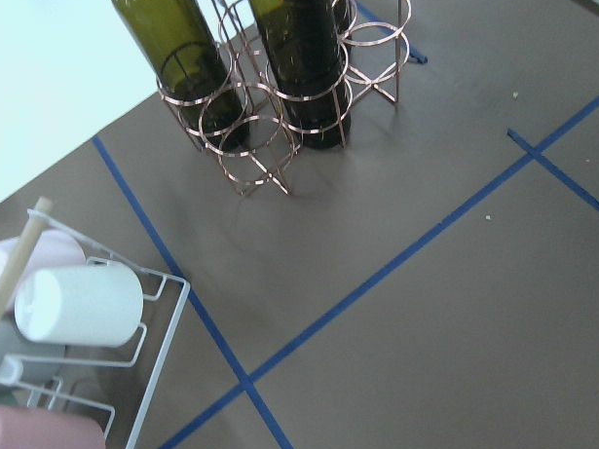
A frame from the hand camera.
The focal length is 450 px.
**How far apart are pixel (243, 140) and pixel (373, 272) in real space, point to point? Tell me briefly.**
Best guess: 9.3 inches.

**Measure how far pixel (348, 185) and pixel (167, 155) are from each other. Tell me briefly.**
Around 9.5 inches, point to point.

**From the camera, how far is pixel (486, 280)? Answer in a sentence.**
It's 18.3 inches away.

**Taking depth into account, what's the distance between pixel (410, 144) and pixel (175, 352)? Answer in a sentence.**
My estimate is 14.1 inches.

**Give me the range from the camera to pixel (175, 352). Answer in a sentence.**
The camera is 19.3 inches from pixel (175, 352).

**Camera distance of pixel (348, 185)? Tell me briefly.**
Maybe 21.0 inches.

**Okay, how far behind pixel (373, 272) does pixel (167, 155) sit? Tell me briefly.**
4.1 inches behind.

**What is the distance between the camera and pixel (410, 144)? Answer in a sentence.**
The camera is 21.2 inches from pixel (410, 144).

